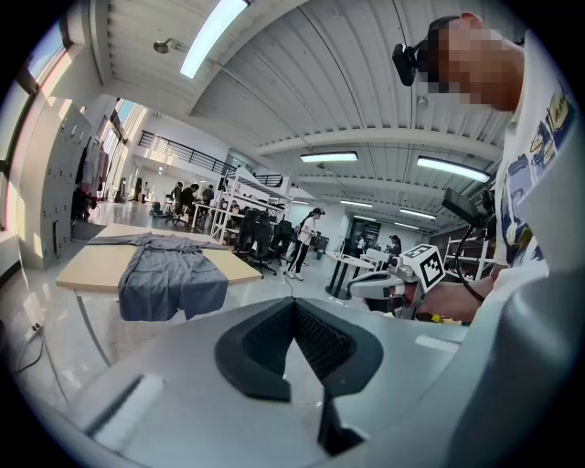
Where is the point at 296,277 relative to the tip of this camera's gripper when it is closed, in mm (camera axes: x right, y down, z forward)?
(141, 932, 2806)

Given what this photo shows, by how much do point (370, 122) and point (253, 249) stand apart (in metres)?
2.86

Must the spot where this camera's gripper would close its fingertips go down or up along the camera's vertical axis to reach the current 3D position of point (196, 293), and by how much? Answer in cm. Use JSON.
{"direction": "down", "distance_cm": 22.1}

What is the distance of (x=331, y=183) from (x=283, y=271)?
9.995 ft

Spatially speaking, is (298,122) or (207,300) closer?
(207,300)

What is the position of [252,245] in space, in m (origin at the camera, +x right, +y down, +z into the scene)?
(-0.719, 0.257, 2.624)

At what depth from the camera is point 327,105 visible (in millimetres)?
1512

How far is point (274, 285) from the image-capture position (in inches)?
91.30

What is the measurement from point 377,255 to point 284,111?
404.9 centimetres

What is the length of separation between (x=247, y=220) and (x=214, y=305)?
209.0 cm

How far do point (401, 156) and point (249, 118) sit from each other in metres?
2.98

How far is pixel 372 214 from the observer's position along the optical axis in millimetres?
4790

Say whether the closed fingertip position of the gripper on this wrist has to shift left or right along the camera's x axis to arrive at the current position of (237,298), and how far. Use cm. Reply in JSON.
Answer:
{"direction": "left", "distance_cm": 70.6}

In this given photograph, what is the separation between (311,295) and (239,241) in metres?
1.66

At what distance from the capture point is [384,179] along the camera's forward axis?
3.11 m

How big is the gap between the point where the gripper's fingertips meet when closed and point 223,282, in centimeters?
64.9

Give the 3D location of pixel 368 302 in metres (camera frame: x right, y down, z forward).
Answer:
(0.174, 0.155, 0.261)

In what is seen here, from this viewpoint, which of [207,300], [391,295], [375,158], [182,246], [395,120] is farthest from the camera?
[375,158]

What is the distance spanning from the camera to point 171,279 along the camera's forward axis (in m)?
0.46

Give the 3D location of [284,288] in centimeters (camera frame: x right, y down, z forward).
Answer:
(-8.8, 98.7, 231.8)

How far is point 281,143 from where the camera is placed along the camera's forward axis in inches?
109.11

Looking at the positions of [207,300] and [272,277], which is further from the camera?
[272,277]

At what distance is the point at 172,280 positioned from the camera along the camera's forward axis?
1.494 ft

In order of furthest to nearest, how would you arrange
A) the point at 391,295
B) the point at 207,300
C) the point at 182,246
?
1. the point at 182,246
2. the point at 207,300
3. the point at 391,295

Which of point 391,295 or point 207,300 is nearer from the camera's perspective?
point 391,295

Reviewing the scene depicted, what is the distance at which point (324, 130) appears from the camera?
2.08m

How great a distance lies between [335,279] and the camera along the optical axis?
275.8 centimetres
